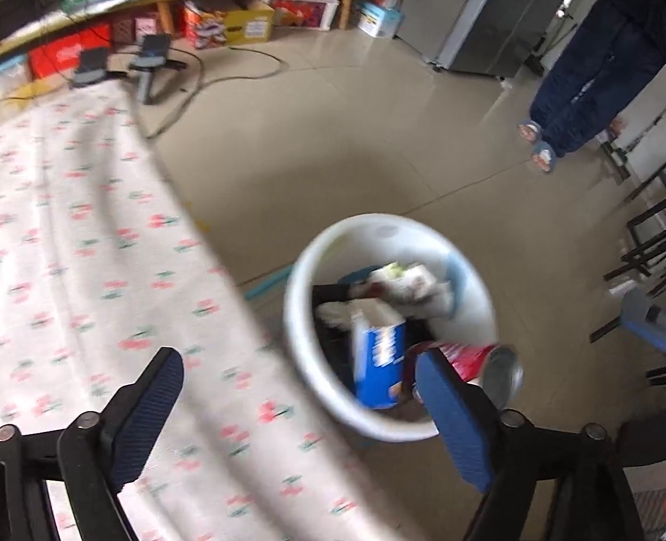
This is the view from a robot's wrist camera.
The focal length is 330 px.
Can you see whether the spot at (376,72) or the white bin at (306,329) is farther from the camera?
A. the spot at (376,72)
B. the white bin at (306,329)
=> A
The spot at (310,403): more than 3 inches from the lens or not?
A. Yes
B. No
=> A
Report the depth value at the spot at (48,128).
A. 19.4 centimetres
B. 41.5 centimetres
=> A
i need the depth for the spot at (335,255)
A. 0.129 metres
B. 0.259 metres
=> B
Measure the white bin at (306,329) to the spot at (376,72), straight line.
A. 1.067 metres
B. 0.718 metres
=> A
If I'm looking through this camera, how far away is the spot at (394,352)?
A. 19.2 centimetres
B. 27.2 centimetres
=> A
